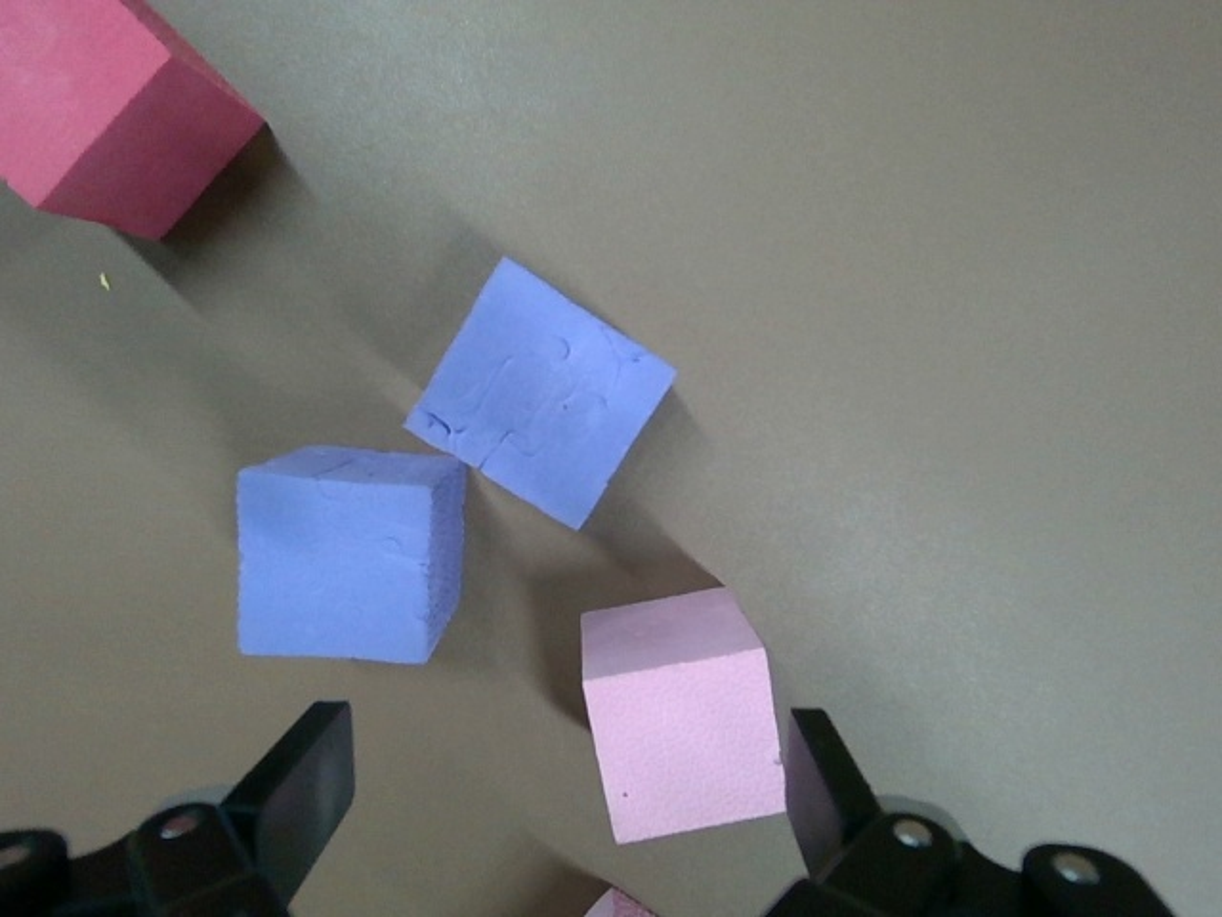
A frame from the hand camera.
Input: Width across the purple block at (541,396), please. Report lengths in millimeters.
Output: 60 millimeters
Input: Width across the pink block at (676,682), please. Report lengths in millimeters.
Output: 58 millimeters
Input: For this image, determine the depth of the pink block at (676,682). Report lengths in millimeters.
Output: 235 millimeters
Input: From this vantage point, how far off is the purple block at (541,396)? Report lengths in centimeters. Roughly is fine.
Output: 22 centimeters
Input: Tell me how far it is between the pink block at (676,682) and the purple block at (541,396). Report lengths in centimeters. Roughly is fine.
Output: 10 centimeters
